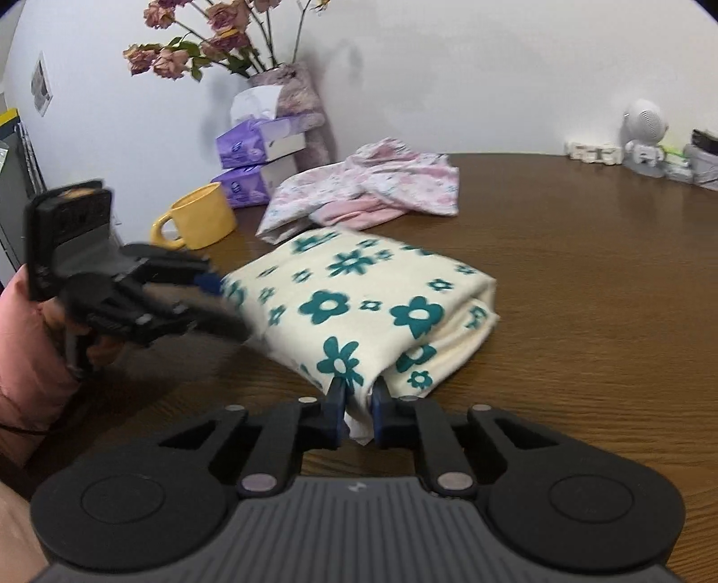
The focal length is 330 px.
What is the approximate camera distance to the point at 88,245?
0.207 metres

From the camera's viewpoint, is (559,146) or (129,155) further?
(129,155)

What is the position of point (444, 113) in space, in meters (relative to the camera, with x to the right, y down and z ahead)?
(0.165, -0.366, 0.557)

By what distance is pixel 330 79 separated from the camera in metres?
0.593

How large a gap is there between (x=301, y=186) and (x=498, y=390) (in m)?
0.385

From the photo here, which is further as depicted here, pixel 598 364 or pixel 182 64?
pixel 182 64

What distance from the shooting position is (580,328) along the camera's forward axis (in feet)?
0.658

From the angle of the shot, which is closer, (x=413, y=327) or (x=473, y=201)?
(x=413, y=327)

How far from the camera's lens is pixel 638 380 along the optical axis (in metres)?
0.153

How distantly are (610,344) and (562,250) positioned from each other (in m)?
0.122

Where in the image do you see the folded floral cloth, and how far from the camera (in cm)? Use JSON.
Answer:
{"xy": [359, 309], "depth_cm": 16.6}

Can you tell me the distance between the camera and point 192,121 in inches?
31.48

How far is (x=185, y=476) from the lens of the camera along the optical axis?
5.4 centimetres

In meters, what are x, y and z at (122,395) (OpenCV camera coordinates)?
(-0.227, 0.088, 0.255)

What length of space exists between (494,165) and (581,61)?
282 millimetres

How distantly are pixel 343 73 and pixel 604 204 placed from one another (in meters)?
0.549

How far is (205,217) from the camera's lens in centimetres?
46.2

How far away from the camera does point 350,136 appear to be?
66.8cm
